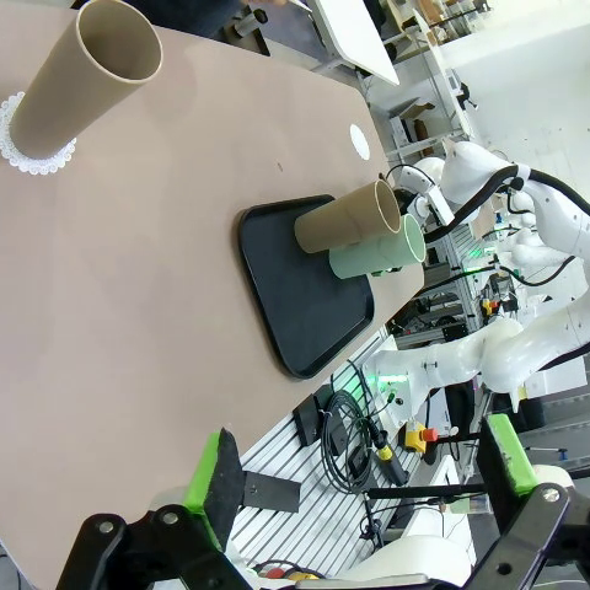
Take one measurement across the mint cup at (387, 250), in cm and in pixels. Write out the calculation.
True size ≈ 17.3 cm
Edge pixels: (336, 275), (421, 234)
Size in pixels = √((421 - 336)² + (275 - 234)²) = 94 px
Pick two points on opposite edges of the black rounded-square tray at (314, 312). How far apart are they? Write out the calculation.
True size ≈ 26.4 cm
Edge pixels: (280, 203), (335, 354)
Size in pixels = √((335 - 280)² + (354 - 203)²) = 161 px
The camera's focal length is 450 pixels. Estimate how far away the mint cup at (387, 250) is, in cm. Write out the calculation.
Depth = focal length × true size / size in pixels = 450 × 17.3 / 94 = 82.8 cm
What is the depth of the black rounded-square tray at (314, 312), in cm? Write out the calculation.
Depth = focal length × true size / size in pixels = 450 × 26.4 / 161 = 73.8 cm
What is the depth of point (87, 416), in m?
0.36
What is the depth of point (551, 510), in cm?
8.1
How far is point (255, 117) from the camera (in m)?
0.70
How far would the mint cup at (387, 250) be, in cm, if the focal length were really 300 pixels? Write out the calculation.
Depth = focal length × true size / size in pixels = 300 × 17.3 / 94 = 55.2 cm
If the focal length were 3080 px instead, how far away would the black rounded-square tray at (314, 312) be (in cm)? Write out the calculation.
Depth = focal length × true size / size in pixels = 3080 × 26.4 / 161 = 505.0 cm
